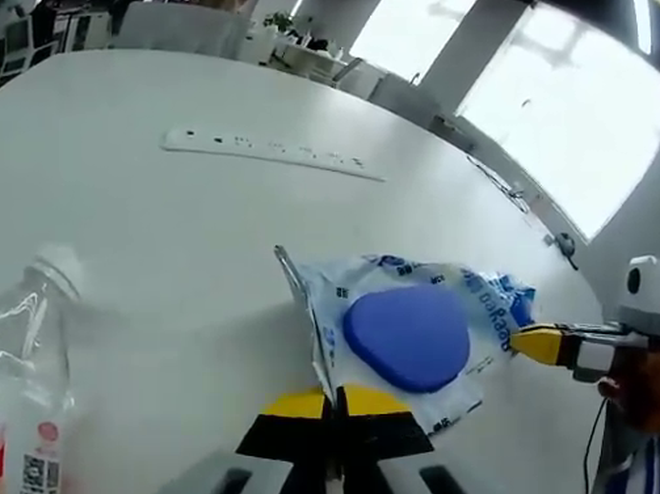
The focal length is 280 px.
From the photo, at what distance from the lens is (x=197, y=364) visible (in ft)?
0.379

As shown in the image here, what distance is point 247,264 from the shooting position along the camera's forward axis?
175 mm

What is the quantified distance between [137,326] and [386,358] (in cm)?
13.3

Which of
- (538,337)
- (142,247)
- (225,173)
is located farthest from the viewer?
(225,173)

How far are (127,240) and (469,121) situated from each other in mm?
2807

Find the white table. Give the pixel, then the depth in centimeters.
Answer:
(144, 215), 16.1 centimeters

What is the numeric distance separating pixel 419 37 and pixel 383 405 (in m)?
3.887

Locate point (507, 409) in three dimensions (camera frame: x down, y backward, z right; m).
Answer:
(0.143, -0.178, 0.159)

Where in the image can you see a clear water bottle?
(7, 399)

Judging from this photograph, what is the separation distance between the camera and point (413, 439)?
6.5 centimetres

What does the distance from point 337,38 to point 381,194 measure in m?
5.071

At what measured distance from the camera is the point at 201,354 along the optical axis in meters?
0.120

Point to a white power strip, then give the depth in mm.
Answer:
[269,153], 293 mm

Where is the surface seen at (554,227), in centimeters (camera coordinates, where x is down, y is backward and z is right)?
(-18.8, -163.3, 174.8)

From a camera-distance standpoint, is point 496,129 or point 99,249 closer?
point 99,249

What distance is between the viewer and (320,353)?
11.5 centimetres

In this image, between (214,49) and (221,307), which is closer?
(221,307)

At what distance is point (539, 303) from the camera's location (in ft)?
1.270

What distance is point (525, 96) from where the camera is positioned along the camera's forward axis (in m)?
1.727

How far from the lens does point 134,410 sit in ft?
0.274
